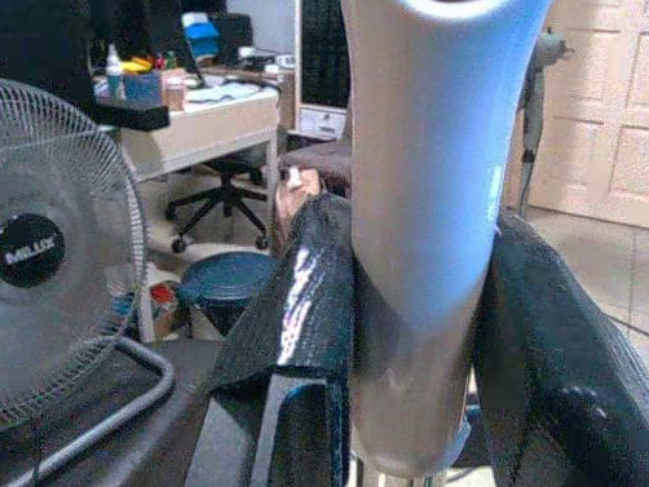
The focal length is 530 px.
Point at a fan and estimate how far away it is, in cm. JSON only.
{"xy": [44, 224], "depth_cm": 73.0}
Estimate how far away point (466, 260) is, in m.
0.071
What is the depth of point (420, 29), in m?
0.060
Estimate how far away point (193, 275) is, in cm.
125.4
